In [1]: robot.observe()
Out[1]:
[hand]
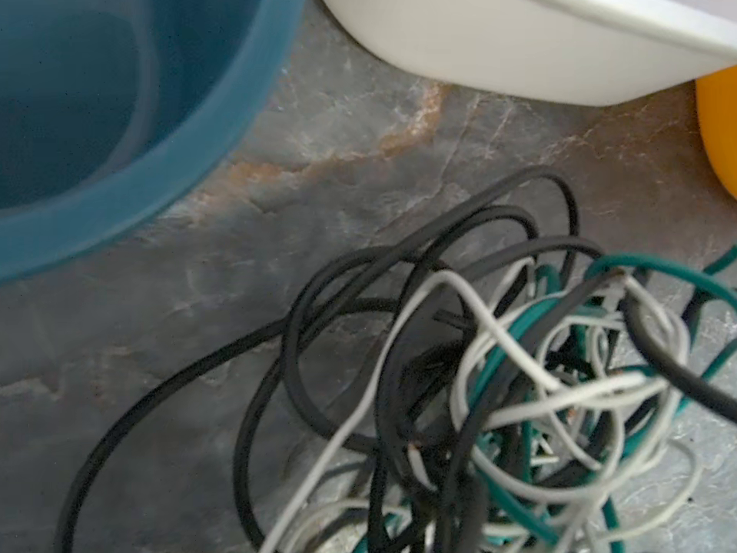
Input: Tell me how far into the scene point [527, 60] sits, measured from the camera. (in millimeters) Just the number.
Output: 134
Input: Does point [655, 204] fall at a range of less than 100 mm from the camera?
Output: No.
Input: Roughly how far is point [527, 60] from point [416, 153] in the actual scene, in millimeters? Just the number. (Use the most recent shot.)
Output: 39
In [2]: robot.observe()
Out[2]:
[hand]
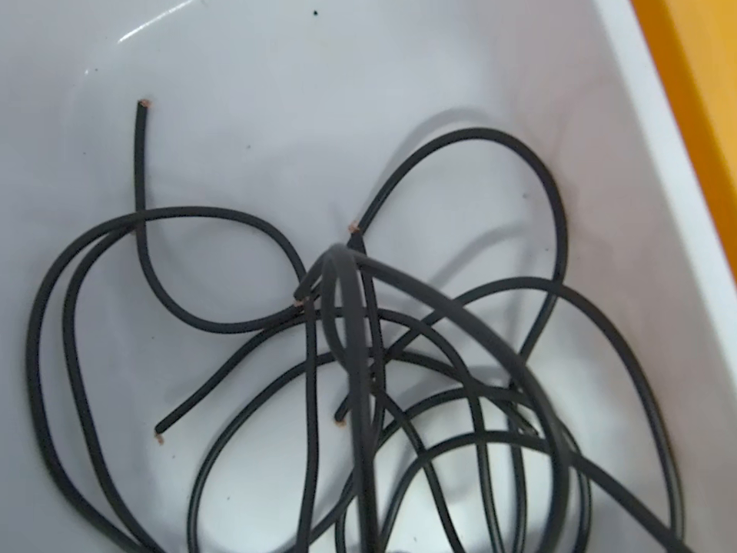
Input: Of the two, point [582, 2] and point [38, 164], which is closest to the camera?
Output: point [582, 2]
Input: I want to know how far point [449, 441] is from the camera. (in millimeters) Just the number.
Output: 153
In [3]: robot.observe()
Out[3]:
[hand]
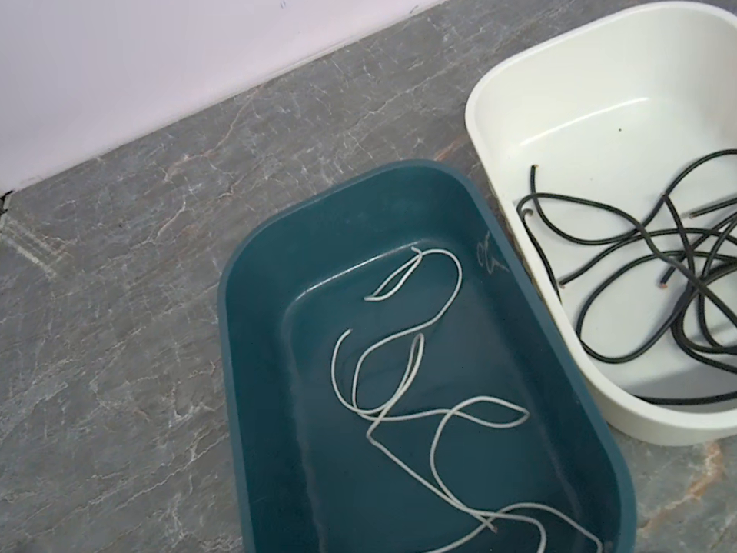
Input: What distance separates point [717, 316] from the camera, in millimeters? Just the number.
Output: 285
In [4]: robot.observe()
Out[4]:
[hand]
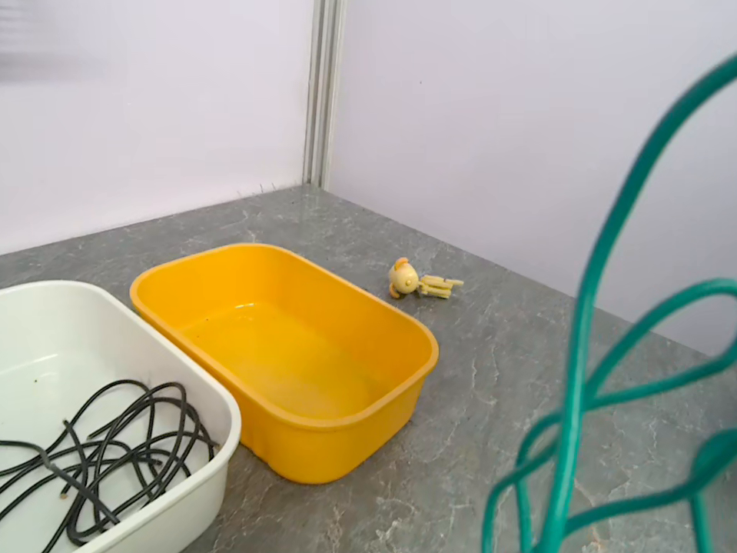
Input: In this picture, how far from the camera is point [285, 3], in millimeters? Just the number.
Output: 813
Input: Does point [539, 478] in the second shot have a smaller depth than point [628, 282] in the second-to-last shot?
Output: Yes.
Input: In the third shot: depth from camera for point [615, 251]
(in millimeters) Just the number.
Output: 323
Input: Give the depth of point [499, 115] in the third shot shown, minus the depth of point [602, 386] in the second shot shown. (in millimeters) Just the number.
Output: 217
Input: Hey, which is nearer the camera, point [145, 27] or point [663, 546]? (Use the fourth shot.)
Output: point [663, 546]
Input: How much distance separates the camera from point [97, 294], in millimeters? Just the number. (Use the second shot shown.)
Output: 164
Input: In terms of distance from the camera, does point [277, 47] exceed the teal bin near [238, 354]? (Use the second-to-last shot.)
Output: Yes.
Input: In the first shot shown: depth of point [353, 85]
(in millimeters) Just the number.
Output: 150
